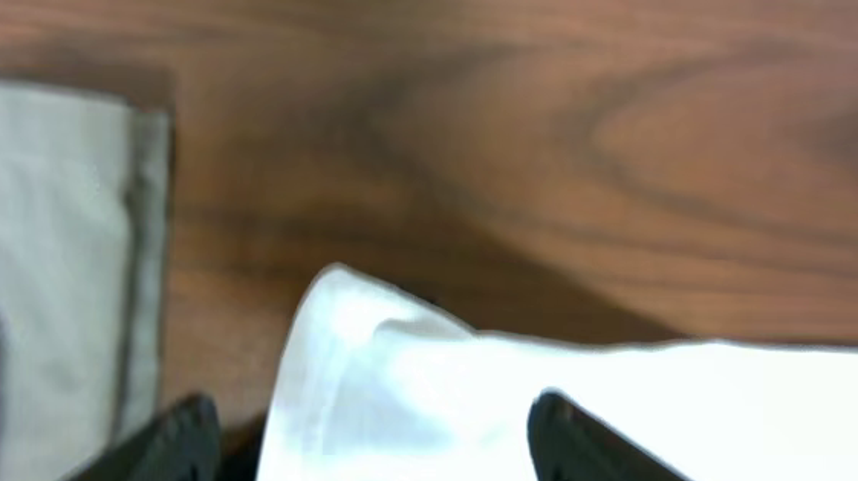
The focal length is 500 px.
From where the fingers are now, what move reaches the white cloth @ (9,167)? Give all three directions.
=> Move 107 mm left, 28 mm up and 69 mm forward.
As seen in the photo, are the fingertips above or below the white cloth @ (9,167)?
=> In the photo, the fingertips are below the white cloth @ (9,167).
